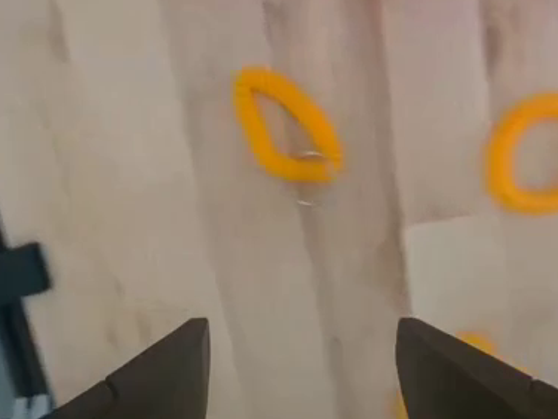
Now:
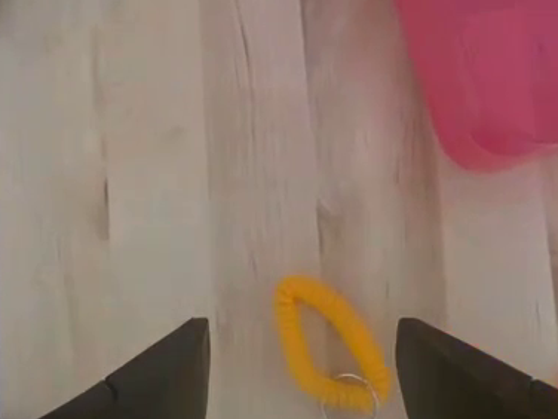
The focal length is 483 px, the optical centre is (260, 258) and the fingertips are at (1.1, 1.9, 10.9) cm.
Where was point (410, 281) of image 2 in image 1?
[354, 62]
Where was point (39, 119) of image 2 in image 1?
out of view
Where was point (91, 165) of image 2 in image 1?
out of view
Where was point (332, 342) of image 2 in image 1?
[289, 124]
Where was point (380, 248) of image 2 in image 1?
[325, 32]
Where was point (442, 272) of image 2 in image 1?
[384, 49]
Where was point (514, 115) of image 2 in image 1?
out of view
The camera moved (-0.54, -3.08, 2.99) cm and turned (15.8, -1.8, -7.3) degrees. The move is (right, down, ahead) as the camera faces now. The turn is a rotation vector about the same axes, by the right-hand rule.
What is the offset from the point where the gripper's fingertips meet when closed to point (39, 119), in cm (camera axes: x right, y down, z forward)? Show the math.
In image 1: out of view, so can't triangulate
Depth ≈ 22.3 cm
Right of the camera = (x - centre x) · depth / focal length = (39 - 260) · 22.3 / 483 = -10.2 cm
Down from the camera = (y - centre y) · depth / focal length = (119 - 258) · 22.3 / 483 = -6.4 cm
From the fingertips = (right, down, depth) - fingertips = (-10.2, -6.4, 22.3) - (1.1, 1.9, 10.9) = (-11.3, -8.3, 11.4) cm
Between the fingers? no
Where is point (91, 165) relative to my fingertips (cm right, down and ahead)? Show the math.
In image 1: out of view, so can't triangulate
Depth ≈ 21.9 cm
Right of the camera = (x - centre x) · depth / focal length = (91 - 260) · 21.9 / 483 = -7.7 cm
Down from the camera = (y - centre y) · depth / focal length = (165 - 258) · 21.9 / 483 = -4.2 cm
From the fingertips = (right, down, depth) - fingertips = (-7.7, -4.2, 21.9) - (1.1, 1.9, 10.9) = (-8.8, -6.1, 11.0) cm
Between the fingers? no
